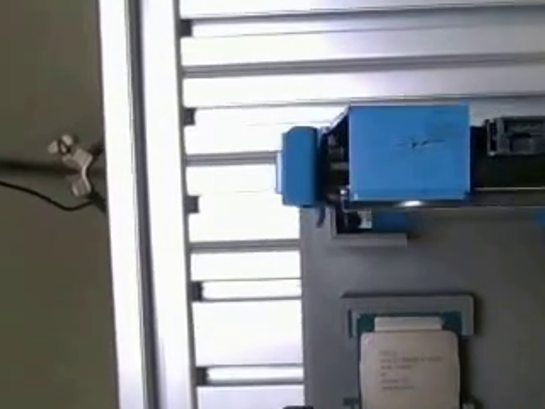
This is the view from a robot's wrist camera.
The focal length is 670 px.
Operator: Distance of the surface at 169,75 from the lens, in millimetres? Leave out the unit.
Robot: 317
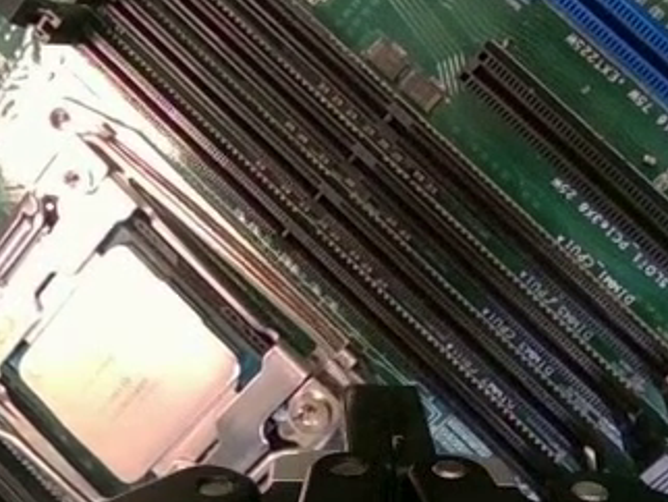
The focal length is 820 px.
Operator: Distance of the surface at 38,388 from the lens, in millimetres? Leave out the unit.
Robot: 182
